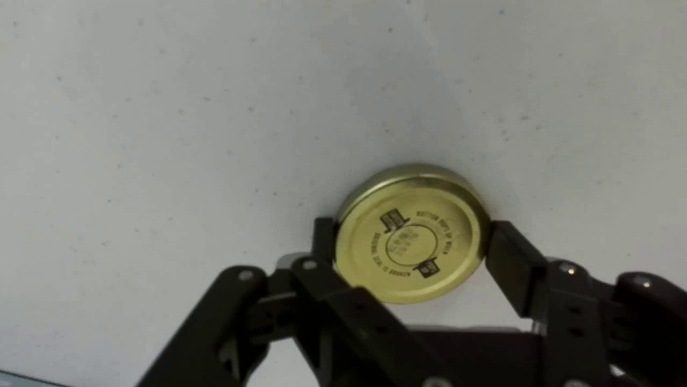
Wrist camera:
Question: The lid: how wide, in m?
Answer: 0.061 metres

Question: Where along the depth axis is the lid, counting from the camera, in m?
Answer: 0.161 metres

